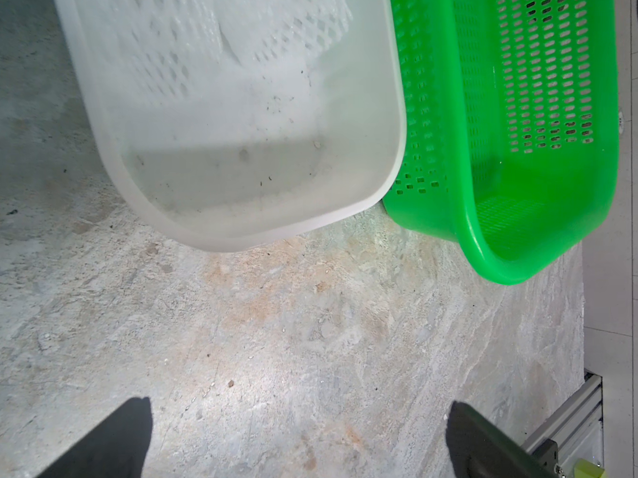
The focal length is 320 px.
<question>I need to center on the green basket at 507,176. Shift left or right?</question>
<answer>right</answer>
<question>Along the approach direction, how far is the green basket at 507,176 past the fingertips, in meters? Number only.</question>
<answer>0.287</answer>
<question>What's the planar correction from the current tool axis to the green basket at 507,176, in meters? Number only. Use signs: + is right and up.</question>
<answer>[0.232, -0.030]</answer>
